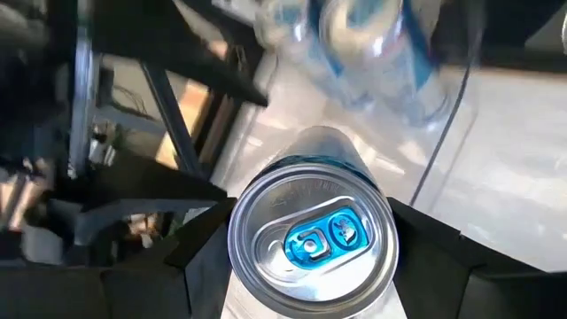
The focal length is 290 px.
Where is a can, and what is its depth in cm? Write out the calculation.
Position in the image: (314, 236)
Edge pixels: (240, 278), (379, 191)
Apparent size = √((379 − 240)² + (278 − 191)²) = 164 px
Actual size ≈ 4.8 cm
Depth = focal length × actual size ÷ apparent size = 290 × 4.8 ÷ 164 = 8.5 cm
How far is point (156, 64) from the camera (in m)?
0.117
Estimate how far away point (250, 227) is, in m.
0.087
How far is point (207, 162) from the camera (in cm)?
44.5
